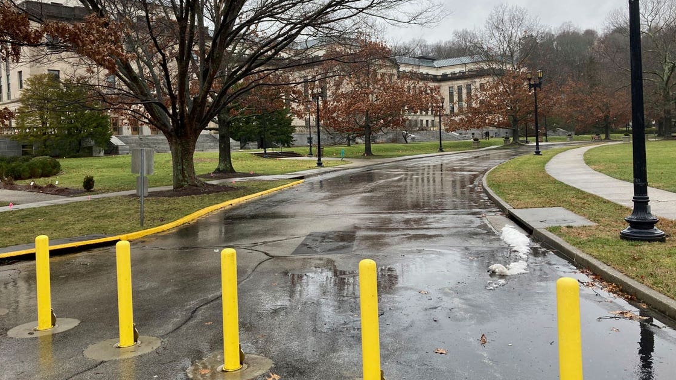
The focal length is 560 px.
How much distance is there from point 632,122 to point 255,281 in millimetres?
6601

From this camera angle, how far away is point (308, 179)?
93.8ft

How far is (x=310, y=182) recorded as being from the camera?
26.8m

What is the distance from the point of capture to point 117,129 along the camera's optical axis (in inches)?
2565

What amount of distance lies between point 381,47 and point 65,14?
24.7 m

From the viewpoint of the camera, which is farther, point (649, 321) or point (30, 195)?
point (30, 195)

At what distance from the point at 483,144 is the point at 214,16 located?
58460 millimetres

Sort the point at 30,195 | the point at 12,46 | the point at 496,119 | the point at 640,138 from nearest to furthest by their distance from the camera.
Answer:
the point at 640,138 → the point at 12,46 → the point at 30,195 → the point at 496,119

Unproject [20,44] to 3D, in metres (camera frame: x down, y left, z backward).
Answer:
(-3.88, 8.49, -14.73)

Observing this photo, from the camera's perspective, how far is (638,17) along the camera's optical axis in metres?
8.98

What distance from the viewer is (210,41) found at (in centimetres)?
3581

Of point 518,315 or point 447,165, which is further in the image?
point 447,165

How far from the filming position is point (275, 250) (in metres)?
10.3

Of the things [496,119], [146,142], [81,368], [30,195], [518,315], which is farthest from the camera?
[496,119]

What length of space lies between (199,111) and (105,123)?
104ft

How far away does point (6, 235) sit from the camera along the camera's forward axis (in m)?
12.7

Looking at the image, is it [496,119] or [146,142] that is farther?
[496,119]

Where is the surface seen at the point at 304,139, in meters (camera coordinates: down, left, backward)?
(-7.31, 4.81, -79.66)

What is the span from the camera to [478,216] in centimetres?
1368

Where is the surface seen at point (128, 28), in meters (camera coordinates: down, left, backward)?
(-5.94, 7.69, -20.33)

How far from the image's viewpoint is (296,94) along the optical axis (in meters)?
31.6

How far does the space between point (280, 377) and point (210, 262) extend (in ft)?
17.0

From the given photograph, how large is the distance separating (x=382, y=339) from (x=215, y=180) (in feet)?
75.8
